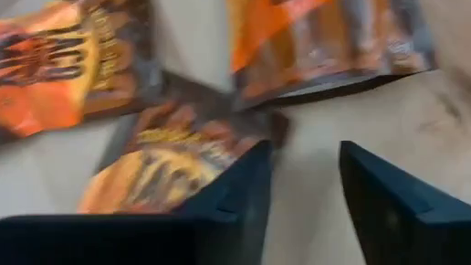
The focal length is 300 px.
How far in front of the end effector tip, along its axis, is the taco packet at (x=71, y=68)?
4.6 centimetres
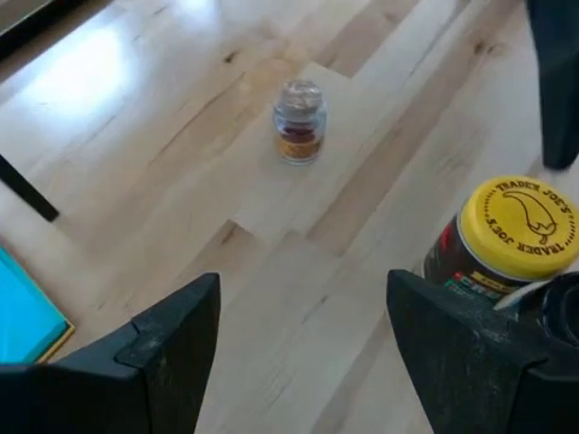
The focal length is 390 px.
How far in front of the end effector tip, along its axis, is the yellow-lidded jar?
5.7 centimetres
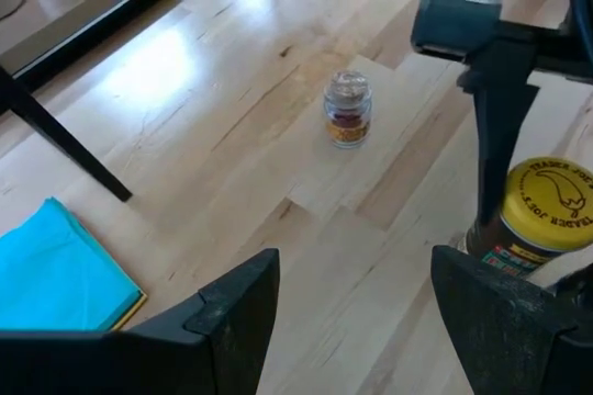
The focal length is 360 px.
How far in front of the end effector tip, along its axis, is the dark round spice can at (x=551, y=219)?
5.7 centimetres
